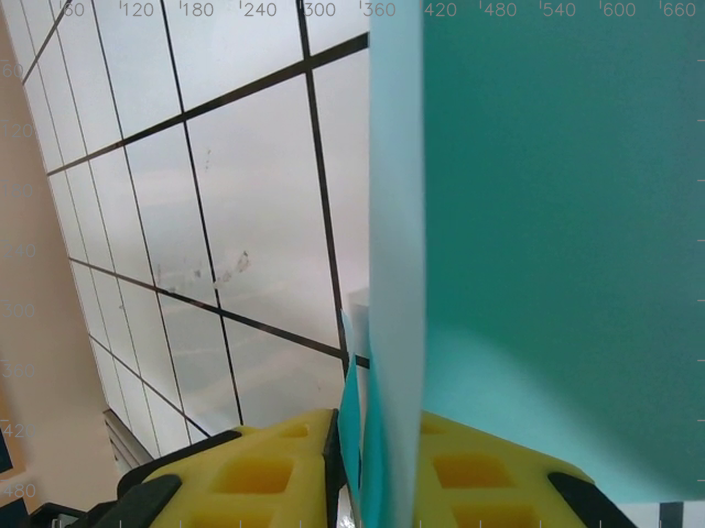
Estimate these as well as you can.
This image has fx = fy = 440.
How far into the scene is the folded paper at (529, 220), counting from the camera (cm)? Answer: 9.4 centimeters
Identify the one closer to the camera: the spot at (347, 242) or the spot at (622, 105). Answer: the spot at (622, 105)
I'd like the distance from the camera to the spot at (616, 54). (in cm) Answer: 7.7 centimeters
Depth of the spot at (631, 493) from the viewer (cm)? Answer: 9.4 centimeters
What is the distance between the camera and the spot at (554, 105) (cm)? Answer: 8.5 centimeters
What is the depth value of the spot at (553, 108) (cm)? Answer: 8.5 centimeters
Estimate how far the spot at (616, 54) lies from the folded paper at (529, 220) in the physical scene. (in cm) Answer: 3.4 centimeters
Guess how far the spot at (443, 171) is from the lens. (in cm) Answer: 10.5 centimeters
